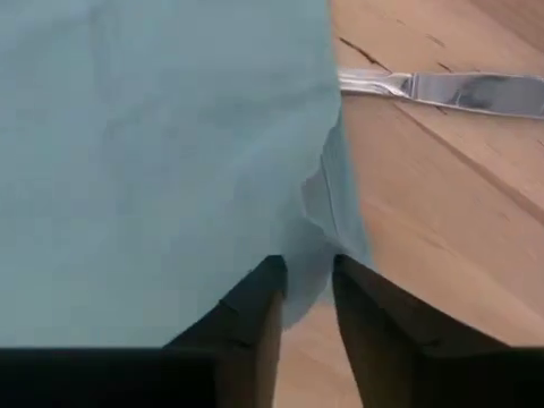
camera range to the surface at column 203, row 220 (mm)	193
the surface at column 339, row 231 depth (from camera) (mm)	191
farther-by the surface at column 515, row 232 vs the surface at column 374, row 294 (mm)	109
